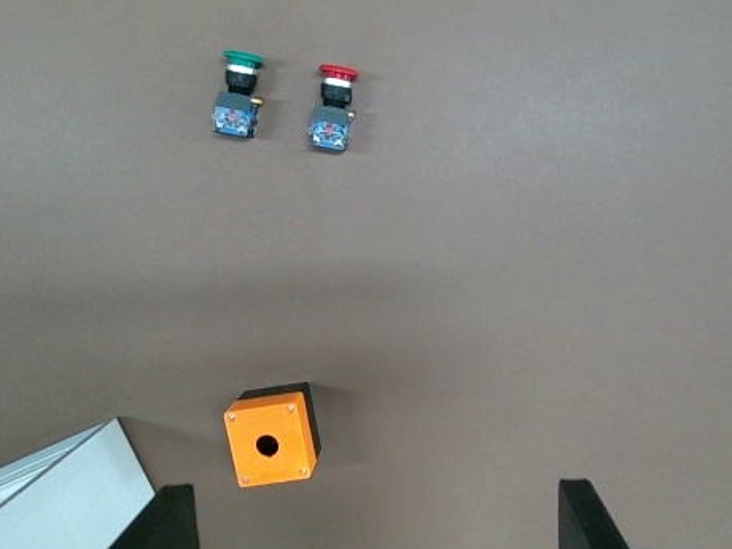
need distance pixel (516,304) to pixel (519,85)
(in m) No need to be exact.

~0.22m.

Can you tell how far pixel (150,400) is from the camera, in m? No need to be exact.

~0.68m.

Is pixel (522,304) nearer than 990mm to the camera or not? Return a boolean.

True

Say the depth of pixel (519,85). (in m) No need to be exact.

~0.59m.

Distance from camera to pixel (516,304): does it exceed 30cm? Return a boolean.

True

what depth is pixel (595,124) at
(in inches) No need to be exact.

~23in.

